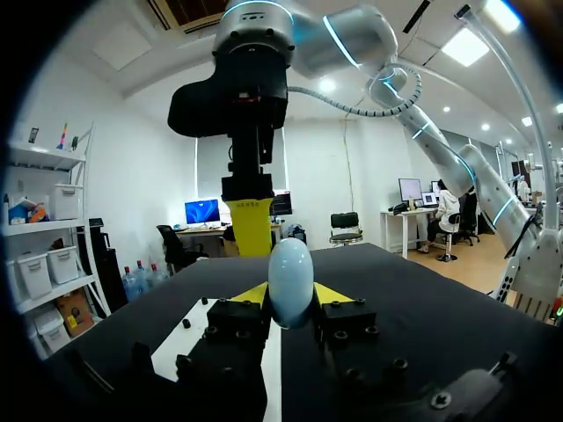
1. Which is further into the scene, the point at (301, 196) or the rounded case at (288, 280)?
I'd go with the point at (301, 196).
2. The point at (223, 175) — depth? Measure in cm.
The depth is 285.5 cm.
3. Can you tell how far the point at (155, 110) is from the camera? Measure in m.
Looks like 1.754 m.
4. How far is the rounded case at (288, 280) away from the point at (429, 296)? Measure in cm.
It's about 29.1 cm.
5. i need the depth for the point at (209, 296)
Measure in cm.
Close to 33.0 cm.
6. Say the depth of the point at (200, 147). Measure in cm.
Close to 286.3 cm.
